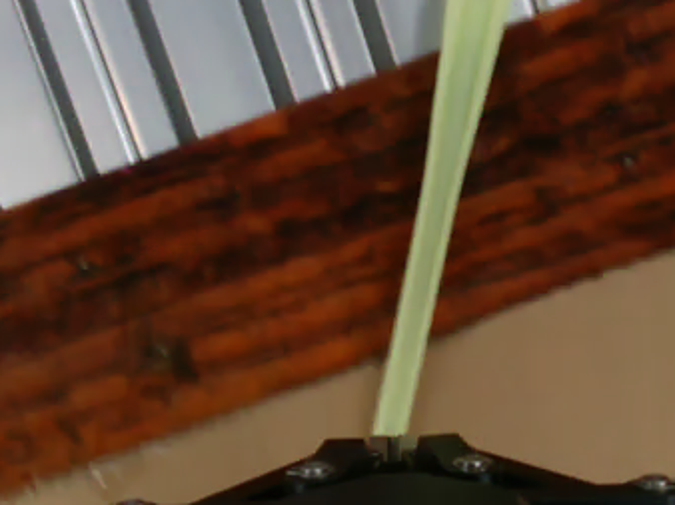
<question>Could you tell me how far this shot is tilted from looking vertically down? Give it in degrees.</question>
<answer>11</answer>
